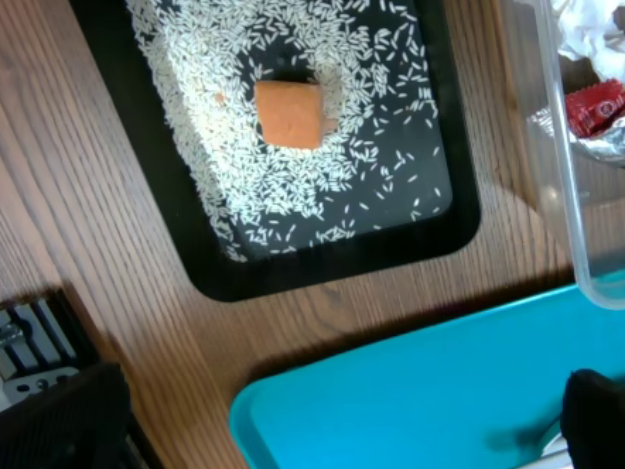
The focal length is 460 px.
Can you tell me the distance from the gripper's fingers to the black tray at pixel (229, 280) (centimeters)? 23.2
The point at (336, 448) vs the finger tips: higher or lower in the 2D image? lower
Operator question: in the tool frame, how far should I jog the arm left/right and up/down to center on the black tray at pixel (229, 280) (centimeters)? left: 7.9, down: 10.0
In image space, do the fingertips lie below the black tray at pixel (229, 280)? yes
